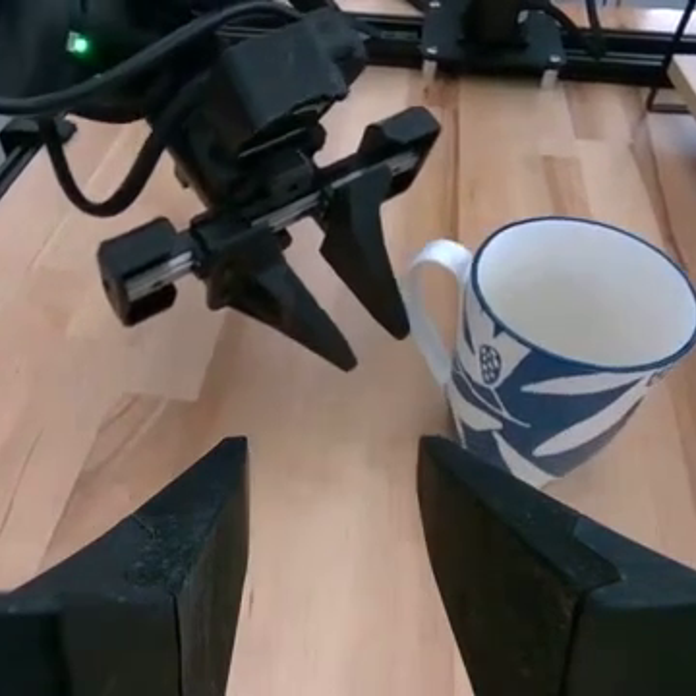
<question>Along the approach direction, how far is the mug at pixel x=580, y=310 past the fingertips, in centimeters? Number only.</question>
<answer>15.5</answer>
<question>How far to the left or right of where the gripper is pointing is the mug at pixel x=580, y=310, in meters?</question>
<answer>0.115 right</answer>
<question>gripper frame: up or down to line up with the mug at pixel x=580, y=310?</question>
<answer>down</answer>
